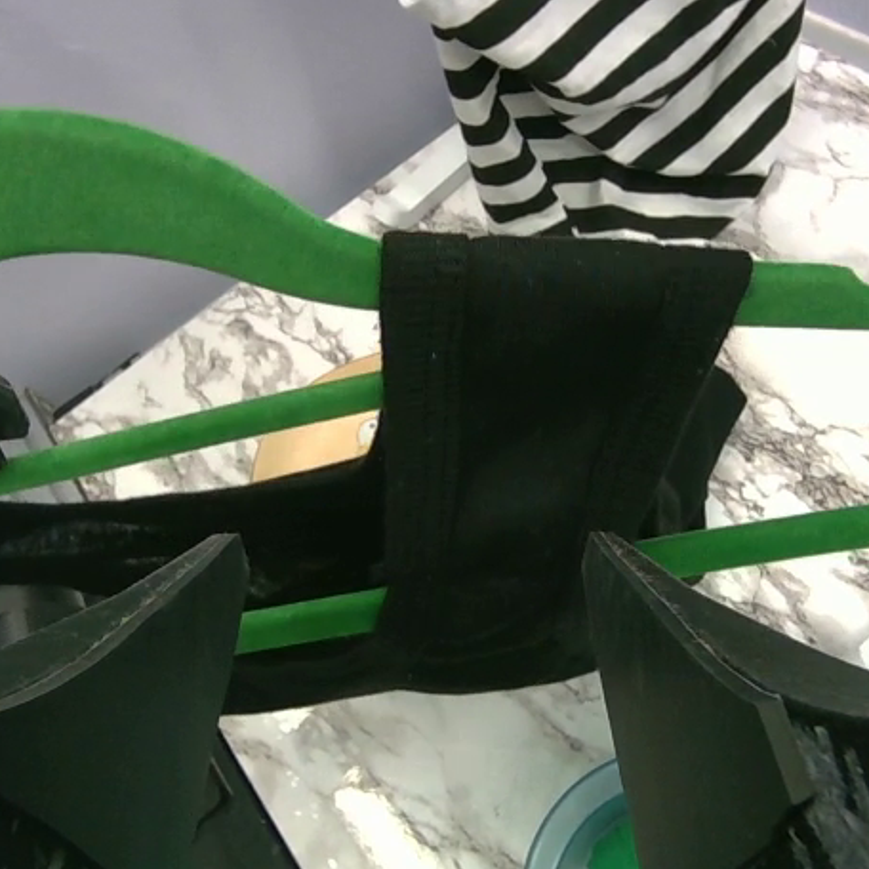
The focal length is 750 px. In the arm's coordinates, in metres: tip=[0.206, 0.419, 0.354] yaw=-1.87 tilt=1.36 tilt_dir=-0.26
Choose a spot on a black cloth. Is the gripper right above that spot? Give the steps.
Black cloth: pixel (561, 406)
Spot straight below the gripper: (435, 589)
Error right in the picture: about 0.033 m
Error up in the picture: about 0.023 m
Picture right, in the arm's axes = (cos(yaw), sin(yaw)) = (cos(-1.87), sin(-1.87)) = (-0.295, -0.956)
Picture up, in the arm's axes = (-sin(yaw), cos(yaw)) = (0.956, -0.295)
Move = error right * picture right + error up * picture up = 0.033 * (-0.295, -0.956) + 0.023 * (0.956, -0.295) = (0.012, -0.038) m
New position = tip + move = (0.206, 0.419) + (0.012, -0.038) = (0.218, 0.381) m
Length of the move = sqrt(0.012^2 + (-0.038)^2) = 0.040 m
Lined up (within 0.02 m)? 0.040 >= 0.02, so no
